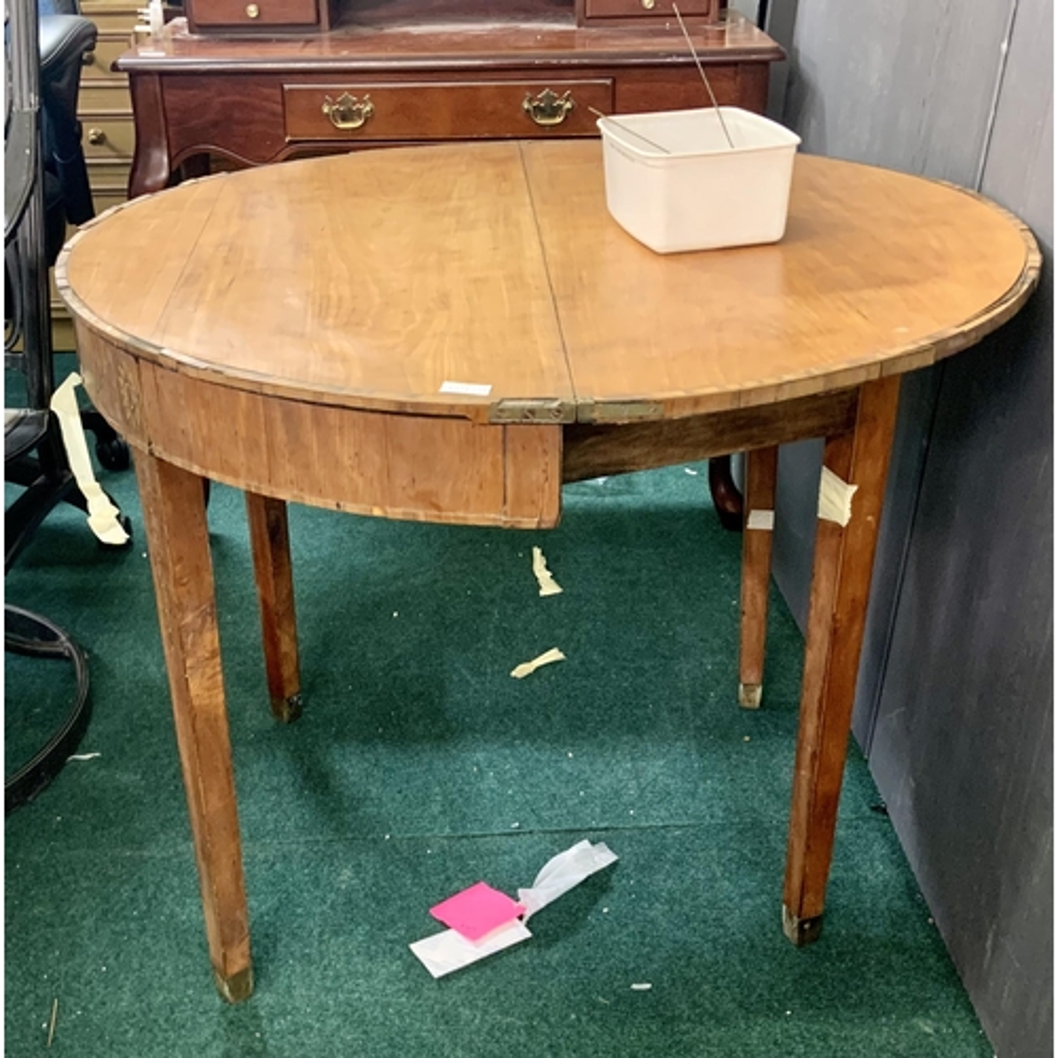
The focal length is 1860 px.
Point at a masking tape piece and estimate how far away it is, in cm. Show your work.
Position in the image: (83, 464)
Edge pixels: (60, 386), (113, 544)
Span in the image = sqrt((113 - 60)^2 + (544 - 386)^2) = 167 px
Real span: about 18.4 cm
Depth = focal length * real span / span in the image = 1860 * 18.4 / 167 = 204.9 cm
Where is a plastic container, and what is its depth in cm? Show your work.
Position in the image: (699, 178)
Edge pixels: (606, 172), (788, 183)
Span in the image = sqrt((788 - 606)^2 + (183 - 172)^2) = 182 px
Real span: about 18.9 cm
Depth = focal length * real span / span in the image = 1860 * 18.9 / 182 = 193.2 cm
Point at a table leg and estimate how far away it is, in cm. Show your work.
Position in the image: (834, 652)
Edge pixels: (796, 940), (872, 381)
Span in the image = sqrt((872 - 796)^2 + (940 - 381)^2) = 564 px
Real span: about 61.5 cm
Depth = focal length * real span / span in the image = 1860 * 61.5 / 564 = 202.8 cm
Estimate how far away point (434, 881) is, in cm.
230.7
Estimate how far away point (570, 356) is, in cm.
170.5
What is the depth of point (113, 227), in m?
2.04
